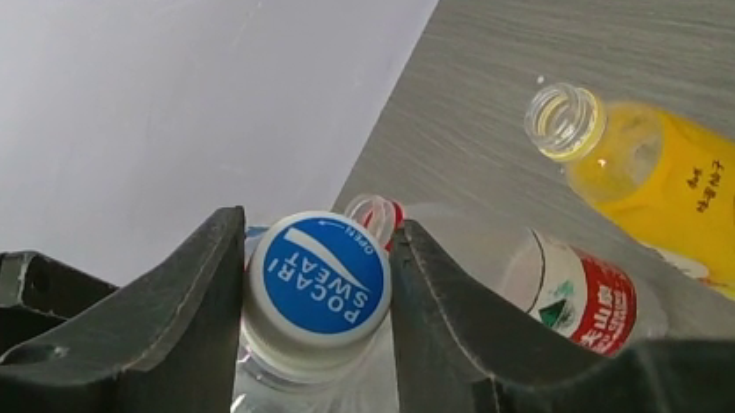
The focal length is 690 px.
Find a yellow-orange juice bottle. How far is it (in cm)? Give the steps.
Position in the image: (723, 215)
Endpoints: (664, 256), (731, 142)
Apparent span = sqrt((731 - 664)^2 + (256 - 142)^2) = 132 px
Actual span: about 5.7 cm
Depth = focal length * actual span / apparent span = 690 * 5.7 / 132 = 29.8 cm
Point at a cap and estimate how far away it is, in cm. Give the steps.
Position in the image: (317, 285)
Endpoints: (267, 361), (358, 225)
Apparent span = sqrt((358 - 267)^2 + (361 - 225)^2) = 164 px
Actual span: about 3.1 cm
Depth = focal length * actual span / apparent span = 690 * 3.1 / 164 = 13.0 cm
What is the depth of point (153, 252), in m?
0.816
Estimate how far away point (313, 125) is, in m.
0.848
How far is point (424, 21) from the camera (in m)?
0.859
